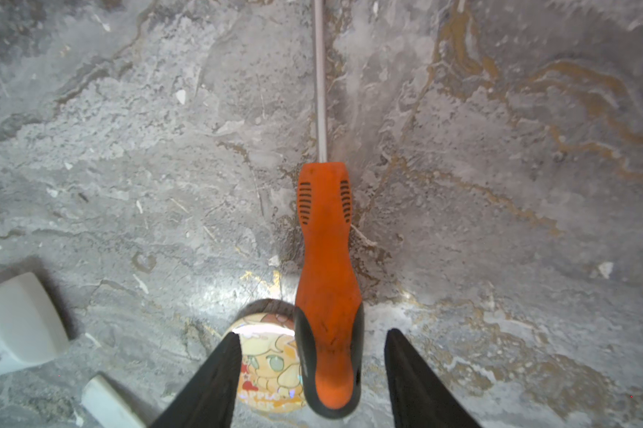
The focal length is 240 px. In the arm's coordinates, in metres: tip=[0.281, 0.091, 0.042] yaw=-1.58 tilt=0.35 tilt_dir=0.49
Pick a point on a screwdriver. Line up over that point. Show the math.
Screwdriver: pixel (328, 298)
Going straight down, the gripper lands at: (308, 341)
Gap right in the picture ≈ 0.008 m
Gap up in the picture ≈ 0.017 m
Picture right, in the arm's axes = (cos(yaw), sin(yaw)) = (cos(-1.58), sin(-1.58)) = (-0.009, -1.000)
Picture up, in the arm's axes = (-sin(yaw), cos(yaw)) = (1.000, -0.009)
Move = gap right × picture right + gap up × picture up = 0.008 × (-0.009, -1.000) + 0.017 × (1.000, -0.009) = (0.017, -0.008) m
Goal = tip + move = (0.281, 0.091) + (0.017, -0.008) = (0.298, 0.083) m
Length of the move = √(0.017² + (-0.008)²) = 0.019 m
Lined up to begin with (within 0.02 m)? 0.019 < 0.02, so yes
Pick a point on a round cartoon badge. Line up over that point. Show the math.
Round cartoon badge: pixel (269, 390)
Going straight down, the gripper lands at: (308, 341)
Gap right in the picture ≈ -0.025 m
Gap up in the picture ≈ -0.047 m
Picture right, in the arm's axes = (cos(yaw), sin(yaw)) = (cos(-1.58), sin(-1.58)) = (-0.009, -1.000)
Picture up, in the arm's axes = (-sin(yaw), cos(yaw)) = (1.000, -0.009)
Move = gap right × picture right + gap up × picture up = -0.025 × (-0.009, -1.000) + (-0.047) × (1.000, -0.009) = (-0.047, 0.025) m
Goal = tip + move = (0.281, 0.091) + (-0.047, 0.025) = (0.234, 0.116) m
Length of the move = √((-0.047)² + 0.025²) = 0.053 m
Lined up to begin with (within 0.02 m)? 0.053 ≥ 0.02, so no
